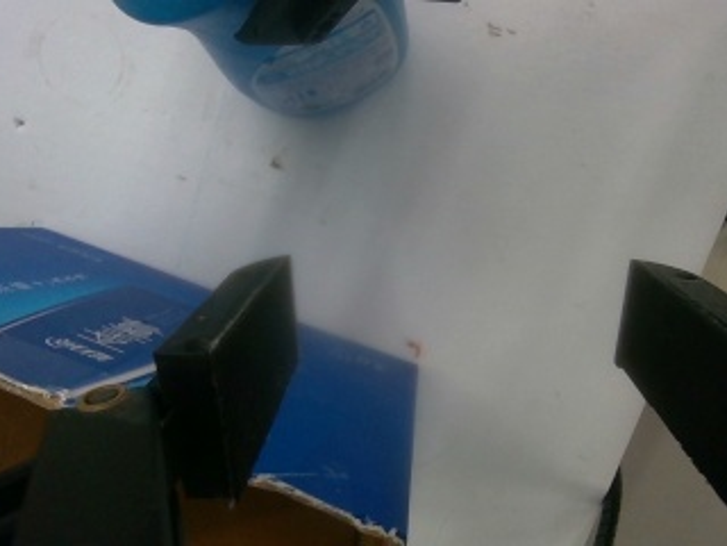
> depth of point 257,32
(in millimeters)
Roughly 145 millimeters.
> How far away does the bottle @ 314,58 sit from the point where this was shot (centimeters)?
About 19.0 centimeters from the camera.
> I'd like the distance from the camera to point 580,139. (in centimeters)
Somewhere near 27.0 centimeters.
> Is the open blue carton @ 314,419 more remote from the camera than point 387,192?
no
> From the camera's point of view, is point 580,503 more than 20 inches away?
no
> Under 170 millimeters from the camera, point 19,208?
no
